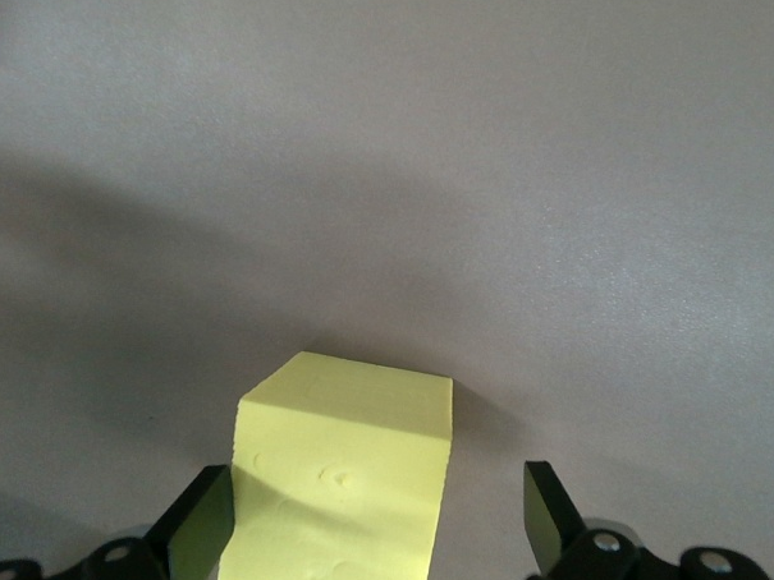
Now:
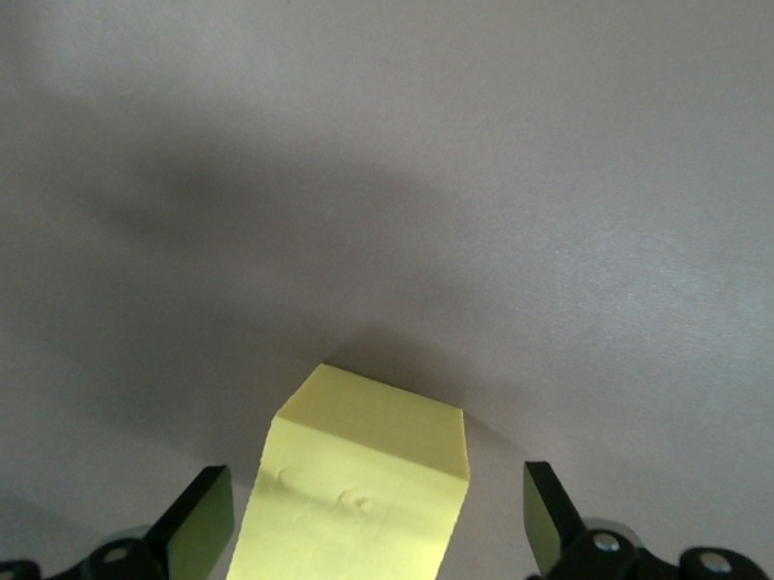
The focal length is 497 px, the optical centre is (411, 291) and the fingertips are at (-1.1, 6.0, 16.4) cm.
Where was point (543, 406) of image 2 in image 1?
[540, 404]
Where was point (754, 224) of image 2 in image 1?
[752, 194]
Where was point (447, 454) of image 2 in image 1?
[429, 418]
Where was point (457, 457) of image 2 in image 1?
[440, 420]
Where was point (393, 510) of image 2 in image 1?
[376, 483]
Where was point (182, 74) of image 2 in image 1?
[164, 77]
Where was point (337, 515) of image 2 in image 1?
[319, 495]
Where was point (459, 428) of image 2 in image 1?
[447, 394]
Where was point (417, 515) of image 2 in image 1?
[401, 486]
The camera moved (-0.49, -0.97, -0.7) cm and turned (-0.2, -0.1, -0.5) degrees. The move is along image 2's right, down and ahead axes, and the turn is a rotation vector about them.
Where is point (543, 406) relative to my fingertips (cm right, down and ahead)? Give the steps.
Same point in image 1: (540, 404)
Lens distortion: small
Corrected for the turn = (540, 404) rotated by (0.2, 0.1, 0.5) degrees = (540, 403)
Disparity in x = 540 - 543 = -3 px, too small to triangulate
Depth by eye ≈ 20.1 cm
Right of the camera = (x - centre x) * depth / focal length = (543 - 411) * 20.1 / 497 = 5.3 cm
Down from the camera = (y - centre y) * depth / focal length = (406 - 291) * 20.1 / 497 = 4.7 cm
Offset = (right, down, depth) - fingertips = (5.3, 4.7, 20.1) - (-1.1, 6.0, 16.4) = (6.4, -1.3, 3.7) cm
Between the fingers? no
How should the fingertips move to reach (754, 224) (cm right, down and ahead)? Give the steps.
Same point in image 1: (752, 194)
Lens distortion: small
Corrected for the turn = (752, 194) rotated by (0.2, 0.1, 0.5) degrees = (754, 195)
Disparity in y = 195 - 224 = -29 px
Pixels from centre = 195 - 291 = -96 px
Depth = (focal length * move down - pixels from centre * move ahead) / disparity = (497 * (-0.97) - (-96) * (-0.7)) / (-29) = (-482.09 - 67.2) / (-29) = -549.29 / (-29) = 18.9 cm
Right of the camera ≈ 13.2 cm
Down from the camera ≈ -2.6 cm
Offset = (right, down, depth) - fingertips = (13.2, -2.6, 18.9) - (-1.1, 6.0, 16.4) = (14.3, -8.6, 2.5) cm
Between the fingers? no
